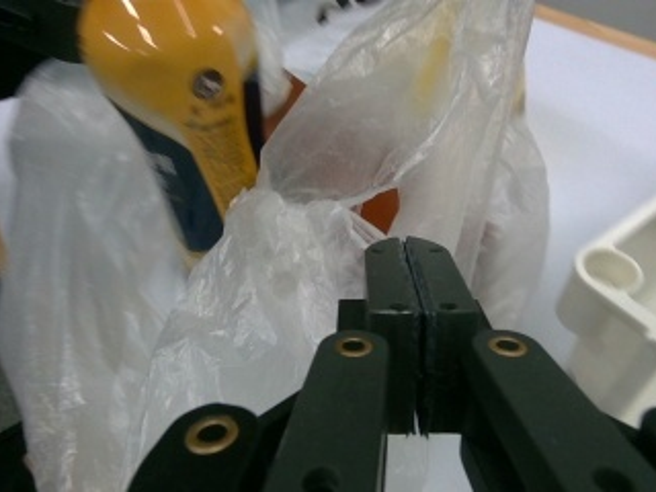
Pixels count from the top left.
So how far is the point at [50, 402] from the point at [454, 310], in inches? 7.6in
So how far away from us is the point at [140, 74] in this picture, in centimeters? 14.3cm
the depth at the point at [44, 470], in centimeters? 18.2cm
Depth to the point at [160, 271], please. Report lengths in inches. 9.5in
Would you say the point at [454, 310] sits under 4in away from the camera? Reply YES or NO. YES
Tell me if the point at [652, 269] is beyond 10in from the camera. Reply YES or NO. NO
